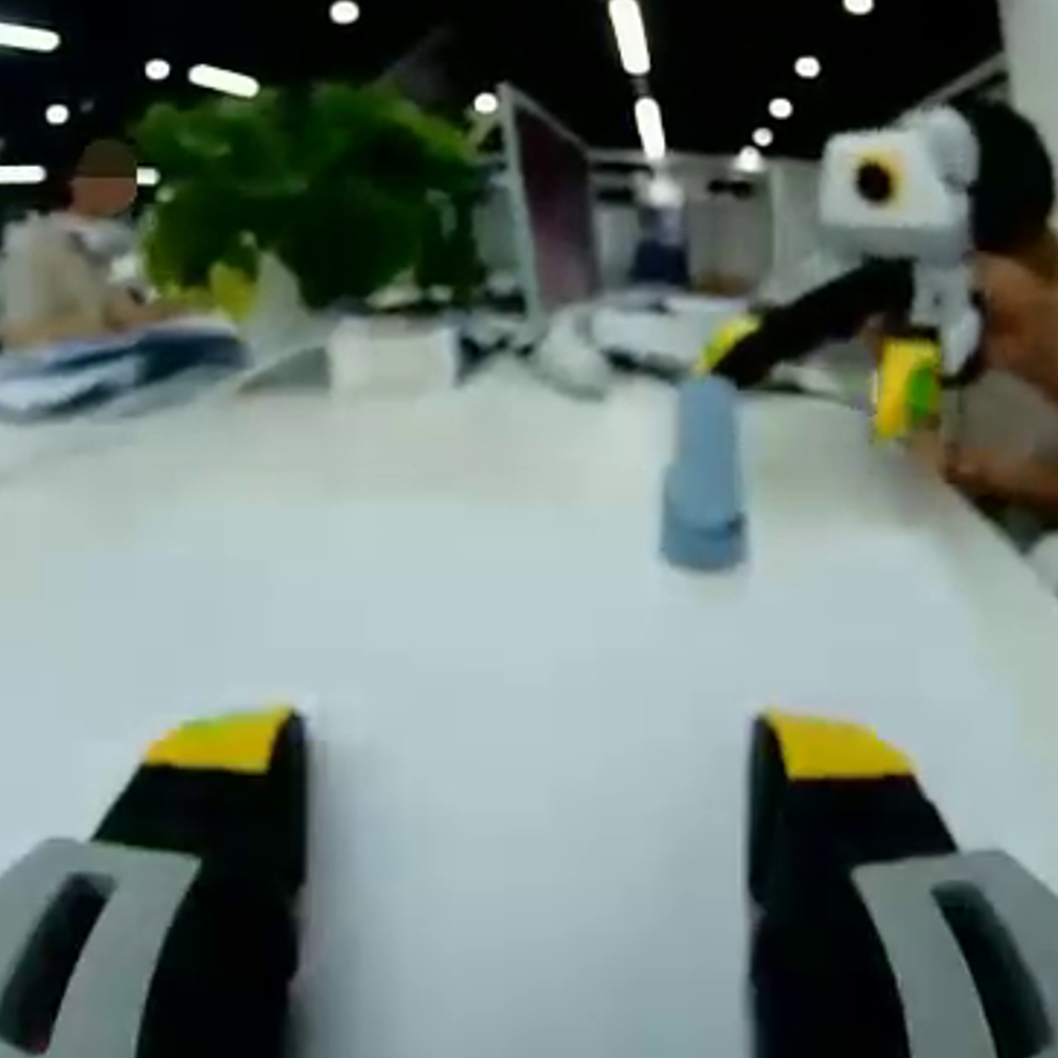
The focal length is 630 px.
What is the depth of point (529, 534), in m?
0.223
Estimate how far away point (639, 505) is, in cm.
25.2
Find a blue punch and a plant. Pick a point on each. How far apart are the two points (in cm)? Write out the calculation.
Blue punch: pixel (703, 494), depth ≈ 18.3 cm
Plant: pixel (333, 179), depth ≈ 41.0 cm
Difference across the image ≈ 29.1 cm
Depth difference = 41.0 - 18.3 = 22.7 cm
Total distance = √(difference across the image² + depth difference²) = √(29.1² + 22.7²) = 36.9 cm
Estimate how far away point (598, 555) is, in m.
0.209
